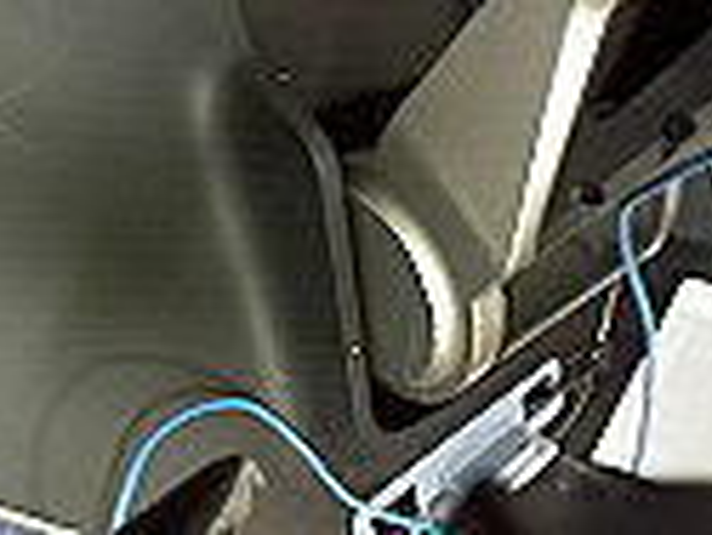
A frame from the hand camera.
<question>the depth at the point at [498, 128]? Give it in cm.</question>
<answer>It's roughly 17.8 centimetres from the lens.</answer>
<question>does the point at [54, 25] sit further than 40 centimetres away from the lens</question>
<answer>No</answer>
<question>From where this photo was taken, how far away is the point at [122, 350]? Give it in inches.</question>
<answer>It's about 8.3 inches away.</answer>
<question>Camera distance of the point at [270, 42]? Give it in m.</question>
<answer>I'd estimate 0.266 metres.</answer>
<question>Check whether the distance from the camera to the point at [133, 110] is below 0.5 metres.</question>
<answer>Yes</answer>
